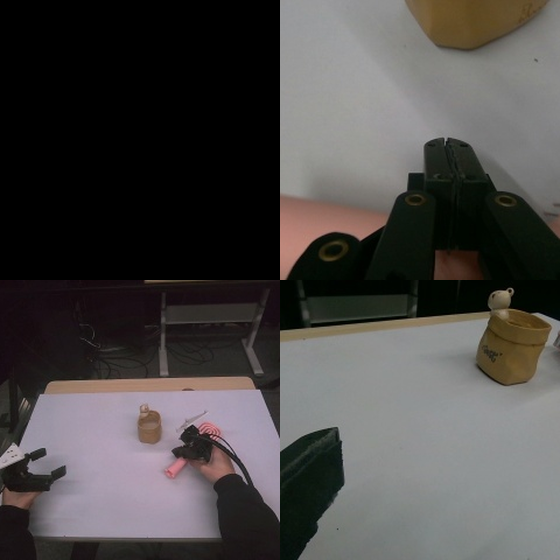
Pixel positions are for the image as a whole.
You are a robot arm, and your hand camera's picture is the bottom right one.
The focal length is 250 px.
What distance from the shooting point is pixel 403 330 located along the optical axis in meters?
0.44

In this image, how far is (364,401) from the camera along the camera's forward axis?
273mm

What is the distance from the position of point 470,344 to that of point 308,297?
1.40m

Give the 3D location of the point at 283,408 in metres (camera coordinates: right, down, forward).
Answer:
(-0.128, -0.011, 0.253)

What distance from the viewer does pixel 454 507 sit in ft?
0.60

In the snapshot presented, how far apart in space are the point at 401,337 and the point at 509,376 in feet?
0.63

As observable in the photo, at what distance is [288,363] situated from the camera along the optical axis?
0.32 metres

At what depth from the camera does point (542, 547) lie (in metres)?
0.16

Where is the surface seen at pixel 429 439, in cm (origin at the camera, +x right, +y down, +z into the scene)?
(1.0, 1.8, 23.6)

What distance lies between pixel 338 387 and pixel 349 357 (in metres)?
0.07

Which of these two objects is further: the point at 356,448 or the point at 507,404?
the point at 507,404

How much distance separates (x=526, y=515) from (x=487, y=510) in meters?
0.03

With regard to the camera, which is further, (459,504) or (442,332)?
(442,332)

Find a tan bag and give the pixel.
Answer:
(512, 346)

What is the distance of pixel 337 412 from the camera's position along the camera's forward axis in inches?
10.05

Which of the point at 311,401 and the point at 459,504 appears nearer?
the point at 459,504

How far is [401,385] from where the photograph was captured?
303mm

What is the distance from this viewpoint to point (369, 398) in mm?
278
